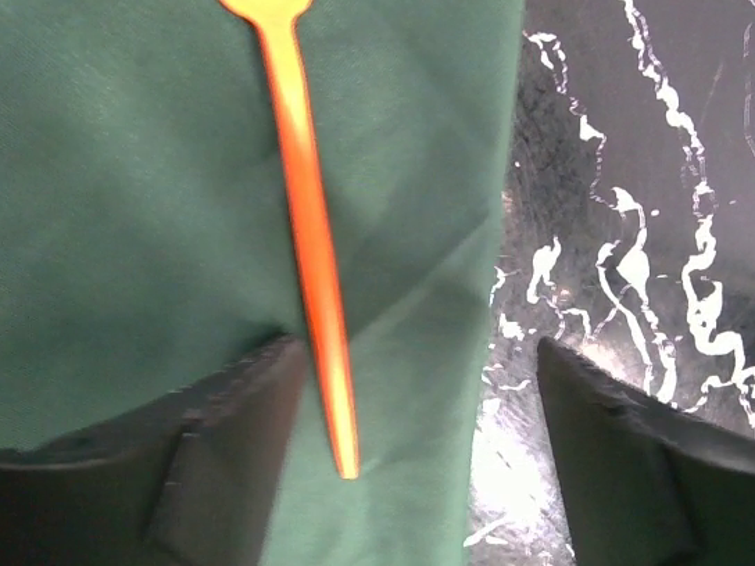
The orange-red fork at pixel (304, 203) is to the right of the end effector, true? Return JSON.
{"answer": false}
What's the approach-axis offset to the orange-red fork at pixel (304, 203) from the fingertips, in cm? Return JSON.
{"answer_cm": 1.9}
